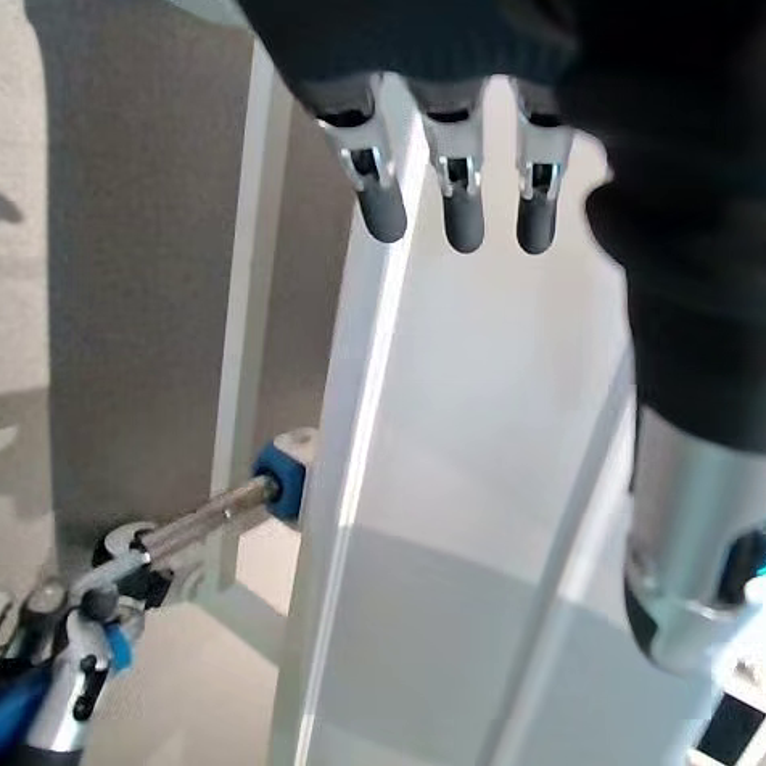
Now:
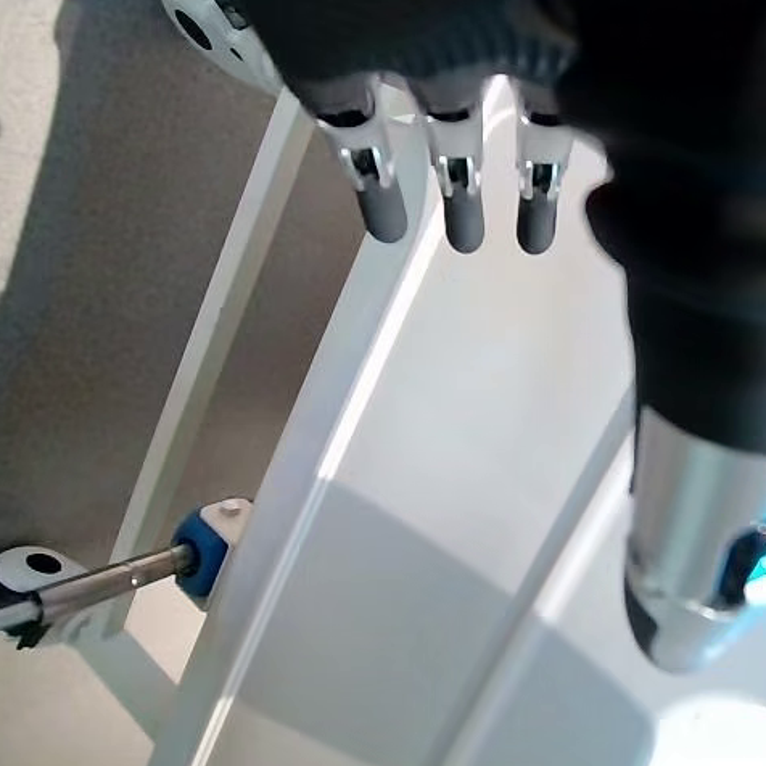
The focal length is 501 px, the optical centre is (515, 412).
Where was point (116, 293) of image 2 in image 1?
[151, 273]
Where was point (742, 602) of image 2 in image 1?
on the gripper
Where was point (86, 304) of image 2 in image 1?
[126, 288]
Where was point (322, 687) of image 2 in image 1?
[413, 580]
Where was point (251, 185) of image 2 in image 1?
[249, 130]
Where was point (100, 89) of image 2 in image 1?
[85, 63]
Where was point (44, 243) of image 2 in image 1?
[73, 233]
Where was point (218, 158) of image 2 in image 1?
[212, 115]
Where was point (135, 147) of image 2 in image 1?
[132, 118]
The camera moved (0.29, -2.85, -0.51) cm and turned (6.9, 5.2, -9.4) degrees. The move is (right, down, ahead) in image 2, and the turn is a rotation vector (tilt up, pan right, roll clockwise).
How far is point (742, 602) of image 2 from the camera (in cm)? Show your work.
Same point in image 1: it moves with the camera, so can't triangulate
Estimated depth ≈ 8.4 cm
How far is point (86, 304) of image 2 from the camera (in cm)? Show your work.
Same point in image 1: (126, 288)
Lens distortion: small
Corrected for the turn = (126, 288) rotated by (-6.9, -5.2, 9.4) degrees = (84, 276)
Shift in y = 276 - 304 = -28 px
Pixels from centre = 276 - 412 = -136 px
Depth = (focal length * move down - pixels from centre * move ahead) / shift = (501 * (-2.85) - (-136) * (-0.51)) / (-28) = (-1427.85 - 69.36) / (-28) = -1497.21 / (-28) = 53.5 cm
